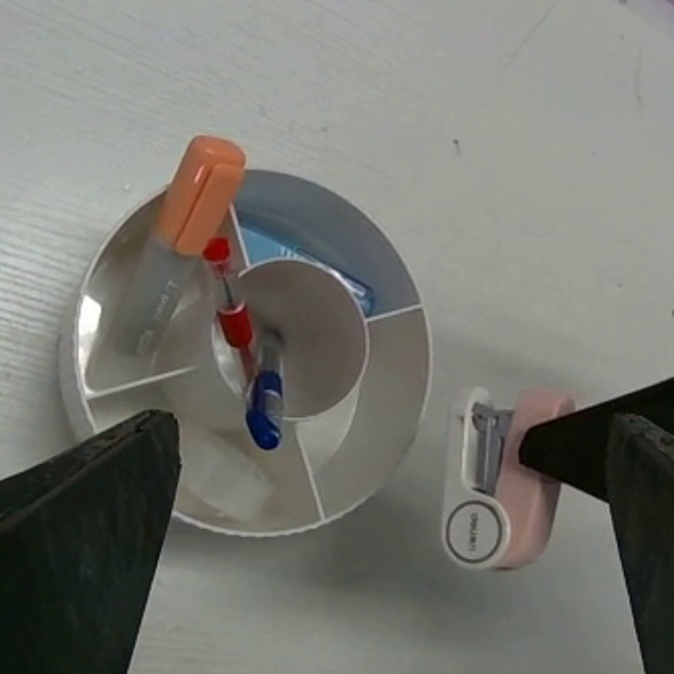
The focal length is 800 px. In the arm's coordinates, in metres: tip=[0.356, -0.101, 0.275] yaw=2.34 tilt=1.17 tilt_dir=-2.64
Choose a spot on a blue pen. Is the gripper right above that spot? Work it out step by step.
Blue pen: pixel (263, 416)
Spot straight below the gripper: (108, 477)
Offset right in the picture ≈ 0.013 m
Offset up in the picture ≈ 0.013 m
Picture right, in the arm's axes = (cos(yaw), sin(yaw)) = (cos(2.34), sin(2.34)) = (-0.696, 0.718)
Picture up, in the arm's axes = (-sin(yaw), cos(yaw)) = (-0.718, -0.696)
Move = offset right * picture right + offset up * picture up = 0.013 * (-0.696, 0.718) + 0.013 * (-0.718, -0.696) = (-0.018, 0.000) m
New position = tip + move = (0.356, -0.101) + (-0.018, 0.000) = (0.338, -0.101) m
Distance to move = sqrt((-0.018)^2 + 0.000^2) = 0.018 m
Lined up (within 0.02 m)? 0.018 < 0.02, so yes
